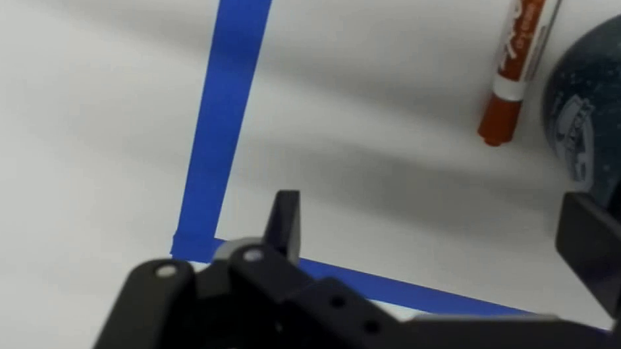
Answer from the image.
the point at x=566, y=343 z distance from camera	3.5 inches.
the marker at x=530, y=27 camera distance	8.4 inches.
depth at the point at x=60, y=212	12.0 inches.
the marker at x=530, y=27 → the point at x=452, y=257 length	6.2 inches.
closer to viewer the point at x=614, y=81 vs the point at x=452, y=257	The point at x=614, y=81.
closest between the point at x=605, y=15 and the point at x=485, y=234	The point at x=605, y=15.
